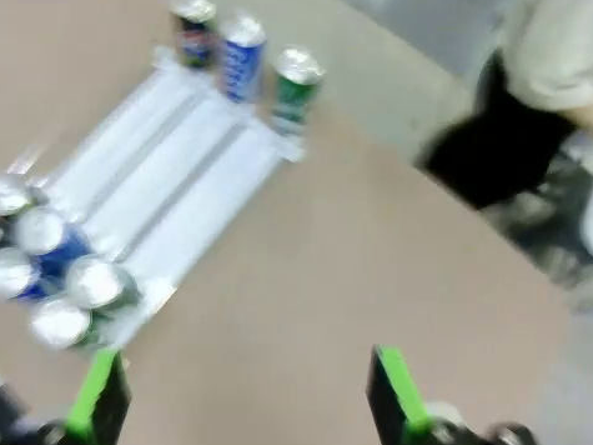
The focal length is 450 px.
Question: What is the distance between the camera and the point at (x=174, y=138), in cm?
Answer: about 58.5 cm

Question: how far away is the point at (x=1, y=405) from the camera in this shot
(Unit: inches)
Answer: about 22.6 in

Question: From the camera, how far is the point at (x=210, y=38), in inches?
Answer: about 22.5 in

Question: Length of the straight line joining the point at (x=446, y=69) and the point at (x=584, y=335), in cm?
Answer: about 123.7 cm

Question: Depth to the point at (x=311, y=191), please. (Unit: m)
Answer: about 0.595 m

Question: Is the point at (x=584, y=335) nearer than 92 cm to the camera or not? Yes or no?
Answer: no

